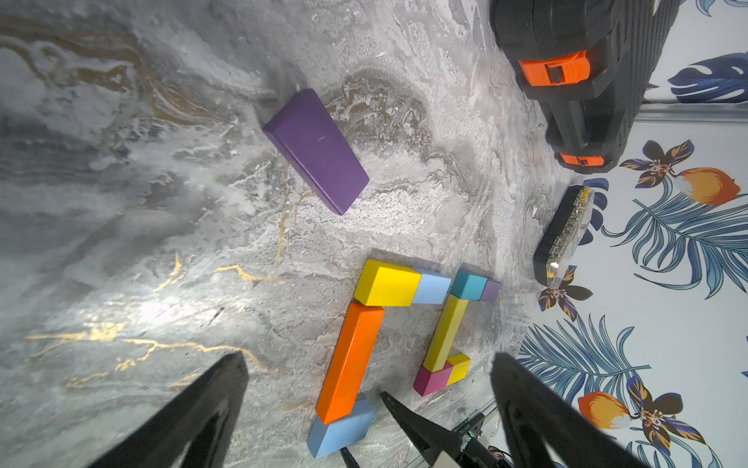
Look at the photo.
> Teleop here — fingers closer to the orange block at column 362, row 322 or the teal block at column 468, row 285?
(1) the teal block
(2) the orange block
2
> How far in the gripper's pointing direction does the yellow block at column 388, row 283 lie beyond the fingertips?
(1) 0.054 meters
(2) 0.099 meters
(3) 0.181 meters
2
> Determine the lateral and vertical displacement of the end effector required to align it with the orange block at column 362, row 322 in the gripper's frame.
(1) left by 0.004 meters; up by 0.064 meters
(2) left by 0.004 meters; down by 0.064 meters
2
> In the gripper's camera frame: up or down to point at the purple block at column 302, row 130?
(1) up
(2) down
1
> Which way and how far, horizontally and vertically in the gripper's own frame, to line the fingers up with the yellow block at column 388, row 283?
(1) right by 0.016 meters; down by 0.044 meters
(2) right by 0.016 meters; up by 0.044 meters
1
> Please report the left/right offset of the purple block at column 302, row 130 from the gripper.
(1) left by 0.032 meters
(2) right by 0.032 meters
1
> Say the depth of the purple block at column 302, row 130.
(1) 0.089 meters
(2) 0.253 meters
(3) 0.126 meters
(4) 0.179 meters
3
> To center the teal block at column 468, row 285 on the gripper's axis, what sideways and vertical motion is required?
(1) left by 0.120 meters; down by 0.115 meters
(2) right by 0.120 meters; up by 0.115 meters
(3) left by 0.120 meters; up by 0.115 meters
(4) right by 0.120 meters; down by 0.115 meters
4
